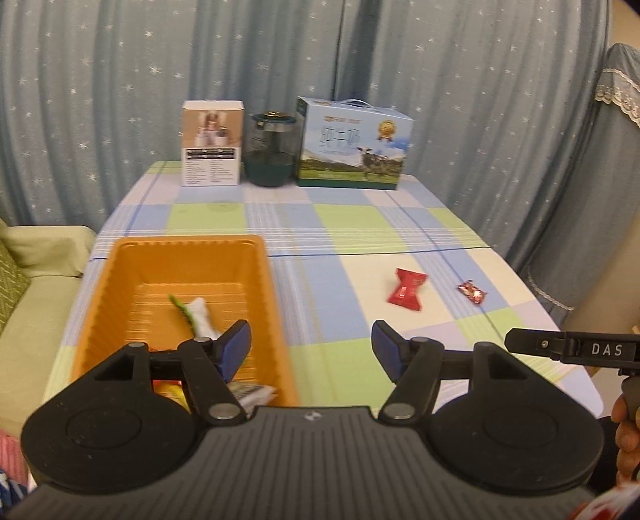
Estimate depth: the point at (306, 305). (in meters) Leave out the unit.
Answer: 0.408
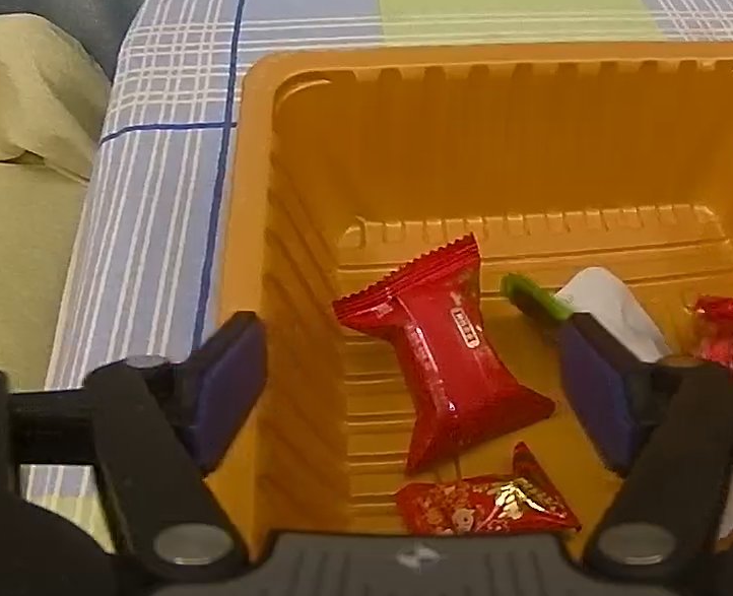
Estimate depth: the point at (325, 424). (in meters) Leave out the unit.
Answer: 0.230
